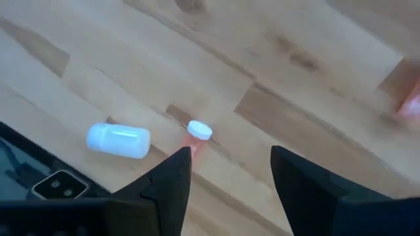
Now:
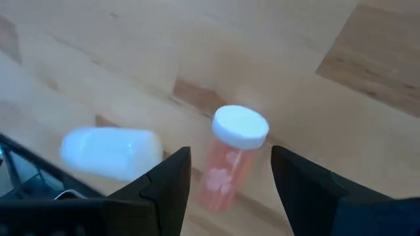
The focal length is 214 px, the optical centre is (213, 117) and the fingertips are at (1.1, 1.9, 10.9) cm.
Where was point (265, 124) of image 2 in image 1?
[210, 130]
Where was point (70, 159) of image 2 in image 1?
[94, 141]
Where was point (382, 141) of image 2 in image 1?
[257, 144]
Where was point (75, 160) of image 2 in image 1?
[97, 141]
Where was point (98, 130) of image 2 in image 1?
[114, 125]
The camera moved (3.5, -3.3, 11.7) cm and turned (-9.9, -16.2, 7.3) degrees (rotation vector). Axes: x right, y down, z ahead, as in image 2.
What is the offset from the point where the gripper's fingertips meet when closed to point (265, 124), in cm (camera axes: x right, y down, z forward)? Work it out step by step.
Same point in image 1: (210, 130)
Lens distortion: small
Corrected for the turn = (210, 130) rotated by (9.9, 16.2, -7.3) degrees = (271, 89)
Parallax in y = 89 - 124 = -35 px
Pixels from centre = 89 - 117 = -28 px
Depth = (focal length * move down - pixels from centre * move ahead) / parallax = (214 * (-3.3) - (-28) * 11.7) / (-35) = (-706.2 - (-327.6)) / (-35) = -378.6 / (-35) = 10.8 cm
Right of the camera = (x - centre x) * depth / focal length = (265 - 213) * 10.8 / 214 = 2.6 cm
Down from the camera = (y - centre y) * depth / focal length = (124 - 117) * 10.8 / 214 = 0.4 cm
Offset = (right, down, depth) - fingertips = (2.6, 0.4, 10.8) - (1.1, 1.9, 10.9) = (1.5, -1.5, -0.1) cm
Between the fingers? maybe
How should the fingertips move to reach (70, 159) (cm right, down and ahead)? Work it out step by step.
Same point in image 1: (94, 141)
Lens distortion: small
Corrected for the turn = (94, 141) rotated by (9.9, 16.2, -7.3) degrees = (166, 113)
Parallax in x = 166 - 70 = 96 px
Pixels from centre = 166 - 213 = -47 px
Depth = (focal length * move right - pixels from centre * move ahead) / parallax = (214 * 3.5 - (-47) * 11.7) / 96 = (749 - (-549.9)) / 96 = 1298.9 / 96 = 13.5 cm
Right of the camera ~ -9.2 cm
Down from the camera ~ 2.7 cm
Offset = (right, down, depth) - fingertips = (-9.2, 2.7, 13.5) - (1.1, 1.9, 10.9) = (-10.3, 0.8, 2.6) cm
Between the fingers? no
